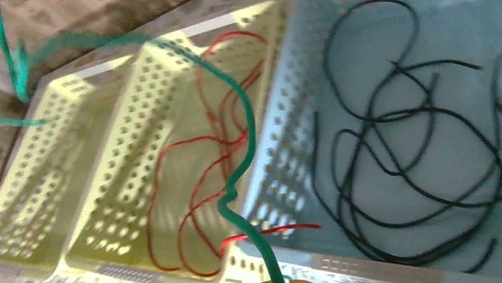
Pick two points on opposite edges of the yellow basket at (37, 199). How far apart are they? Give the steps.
True span ≈ 28.8 cm
Opposite edges: (11, 271), (84, 69)
Span in pixels = sqrt((84 - 11)^2 + (271 - 69)^2) = 215 px
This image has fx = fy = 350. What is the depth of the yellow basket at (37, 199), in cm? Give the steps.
Depth = focal length * true span / span in pixels = 350 * 28.8 / 215 = 46.9 cm
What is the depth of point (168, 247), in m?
0.399
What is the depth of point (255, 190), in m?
0.277
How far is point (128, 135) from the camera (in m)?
0.421
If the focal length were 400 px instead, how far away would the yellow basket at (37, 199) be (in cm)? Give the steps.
Depth = focal length * true span / span in pixels = 400 * 28.8 / 215 = 53.6 cm
